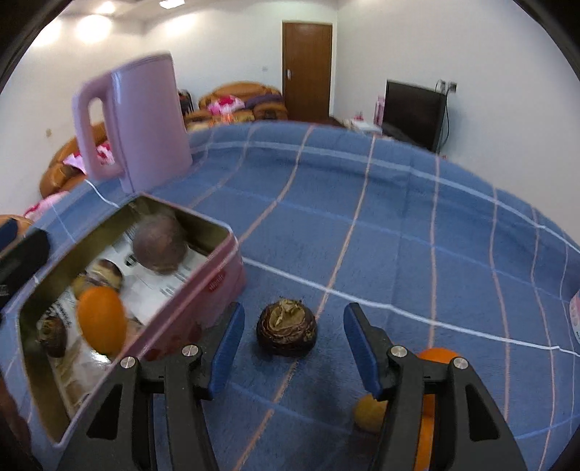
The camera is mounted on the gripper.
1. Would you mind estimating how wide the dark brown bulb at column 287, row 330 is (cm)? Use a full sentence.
Width-wise, the dark brown bulb at column 287, row 330 comes in at 3.6 cm.
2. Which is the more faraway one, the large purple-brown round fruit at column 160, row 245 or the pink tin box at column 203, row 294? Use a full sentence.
Of the pair the large purple-brown round fruit at column 160, row 245 and the pink tin box at column 203, row 294, the one farther out is the large purple-brown round fruit.
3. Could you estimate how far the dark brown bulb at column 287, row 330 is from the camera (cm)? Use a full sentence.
Along the camera's viewing axis, the dark brown bulb at column 287, row 330 is 12.2 cm out.
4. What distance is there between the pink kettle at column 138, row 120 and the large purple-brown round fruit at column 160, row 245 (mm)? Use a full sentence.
The vector from the pink kettle at column 138, row 120 to the large purple-brown round fruit at column 160, row 245 has a length of 220 mm.
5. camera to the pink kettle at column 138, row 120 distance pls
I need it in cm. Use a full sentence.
The distance between the lens and the pink kettle at column 138, row 120 is 21.6 cm.
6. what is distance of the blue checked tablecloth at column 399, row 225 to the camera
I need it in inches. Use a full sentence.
The estimated depth of the blue checked tablecloth at column 399, row 225 from the camera is 8.6 in.
